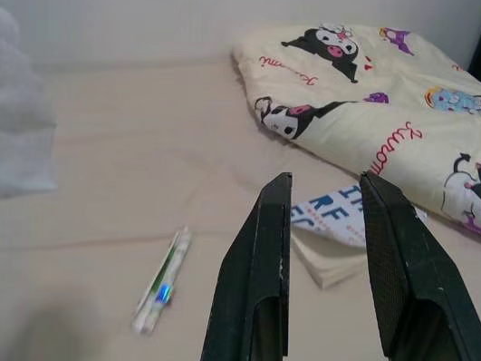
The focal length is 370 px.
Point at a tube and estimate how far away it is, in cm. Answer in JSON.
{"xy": [161, 278], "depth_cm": 48.0}
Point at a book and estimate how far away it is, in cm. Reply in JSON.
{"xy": [349, 220], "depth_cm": 57.4}
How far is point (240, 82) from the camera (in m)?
0.942
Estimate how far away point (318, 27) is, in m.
1.034
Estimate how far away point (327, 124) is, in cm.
68.1
